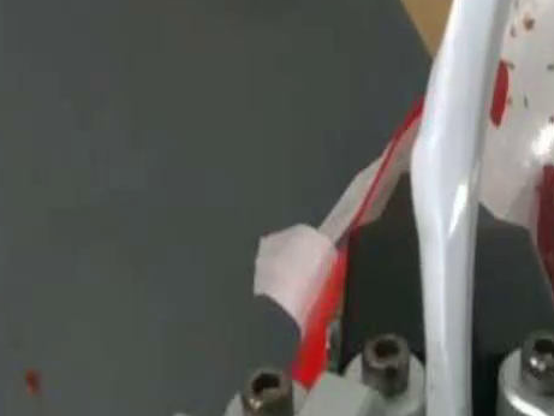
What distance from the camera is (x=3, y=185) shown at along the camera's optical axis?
444mm

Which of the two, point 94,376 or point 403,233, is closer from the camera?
point 403,233

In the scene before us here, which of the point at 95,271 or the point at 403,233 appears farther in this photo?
the point at 95,271

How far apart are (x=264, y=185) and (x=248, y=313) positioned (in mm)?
77

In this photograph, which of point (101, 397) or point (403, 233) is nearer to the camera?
point (403, 233)

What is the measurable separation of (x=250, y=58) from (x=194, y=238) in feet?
0.408

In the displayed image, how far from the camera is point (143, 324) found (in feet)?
1.423

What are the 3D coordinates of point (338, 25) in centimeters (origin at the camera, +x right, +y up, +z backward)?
(5.5, 12.1, -51.6)

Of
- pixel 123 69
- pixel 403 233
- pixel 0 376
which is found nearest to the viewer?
pixel 403 233

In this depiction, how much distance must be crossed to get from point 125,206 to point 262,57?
0.468 feet

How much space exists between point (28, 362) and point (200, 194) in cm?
14.2

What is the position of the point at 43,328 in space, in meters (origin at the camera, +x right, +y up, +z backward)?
(-0.154, -0.061, -0.425)

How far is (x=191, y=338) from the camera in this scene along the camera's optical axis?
43.5 cm

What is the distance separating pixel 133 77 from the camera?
1.563 feet

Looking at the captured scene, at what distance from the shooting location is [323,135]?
489mm

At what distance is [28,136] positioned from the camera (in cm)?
45.5

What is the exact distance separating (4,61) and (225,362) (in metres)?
0.230

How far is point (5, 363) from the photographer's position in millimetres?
417

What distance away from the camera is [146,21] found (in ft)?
1.606

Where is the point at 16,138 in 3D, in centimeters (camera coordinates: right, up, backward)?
(-18.2, 3.7, -45.3)

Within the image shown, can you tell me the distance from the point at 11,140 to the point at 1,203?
0.117 ft

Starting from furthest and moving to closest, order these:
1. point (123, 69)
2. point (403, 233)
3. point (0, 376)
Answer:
point (123, 69)
point (0, 376)
point (403, 233)

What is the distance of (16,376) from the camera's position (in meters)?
0.416
